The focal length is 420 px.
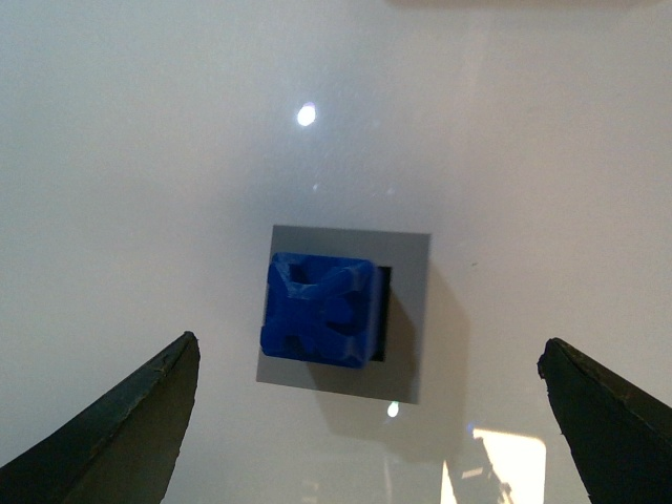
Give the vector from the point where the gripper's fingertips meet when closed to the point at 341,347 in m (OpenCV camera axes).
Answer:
(-0.006, 0.011, 0.054)

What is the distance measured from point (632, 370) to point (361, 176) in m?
0.213

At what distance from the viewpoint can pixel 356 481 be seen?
0.903ft

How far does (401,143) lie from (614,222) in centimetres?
14.9

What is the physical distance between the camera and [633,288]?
26.1 cm

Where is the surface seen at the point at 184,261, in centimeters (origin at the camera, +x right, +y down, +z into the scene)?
(-11.6, 0.4, 32.0)

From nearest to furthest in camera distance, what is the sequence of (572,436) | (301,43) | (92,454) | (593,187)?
(92,454) → (572,436) → (593,187) → (301,43)

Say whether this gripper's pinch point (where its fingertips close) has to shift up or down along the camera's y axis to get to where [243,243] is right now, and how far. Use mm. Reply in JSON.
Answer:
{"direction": "up", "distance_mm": 33}

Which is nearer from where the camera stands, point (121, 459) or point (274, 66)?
point (121, 459)

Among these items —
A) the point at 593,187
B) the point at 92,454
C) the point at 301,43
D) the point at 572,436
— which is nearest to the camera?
the point at 92,454

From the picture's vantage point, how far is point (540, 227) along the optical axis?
0.276 metres

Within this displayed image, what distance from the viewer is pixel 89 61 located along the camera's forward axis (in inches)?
14.32

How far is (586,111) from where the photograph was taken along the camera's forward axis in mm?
277

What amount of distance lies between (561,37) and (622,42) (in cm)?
3.8

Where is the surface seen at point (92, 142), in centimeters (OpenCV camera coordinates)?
(-20.7, -9.7, 35.2)

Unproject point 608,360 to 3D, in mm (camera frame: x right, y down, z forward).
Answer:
(169, 64, 258)

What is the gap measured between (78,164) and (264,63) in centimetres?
18.0

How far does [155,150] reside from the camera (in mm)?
338

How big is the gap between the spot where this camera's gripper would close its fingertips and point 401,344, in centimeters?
11.4

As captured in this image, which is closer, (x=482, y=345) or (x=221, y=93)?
(x=482, y=345)

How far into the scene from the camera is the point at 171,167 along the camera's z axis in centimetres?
33.3

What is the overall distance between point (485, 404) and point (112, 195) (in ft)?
1.059

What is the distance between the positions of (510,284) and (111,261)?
30.1 cm

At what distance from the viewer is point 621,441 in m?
0.076

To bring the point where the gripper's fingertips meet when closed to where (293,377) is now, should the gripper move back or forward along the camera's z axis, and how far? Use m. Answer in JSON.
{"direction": "forward", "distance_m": 0.116}

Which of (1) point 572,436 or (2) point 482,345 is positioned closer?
(1) point 572,436

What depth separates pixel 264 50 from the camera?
329 millimetres
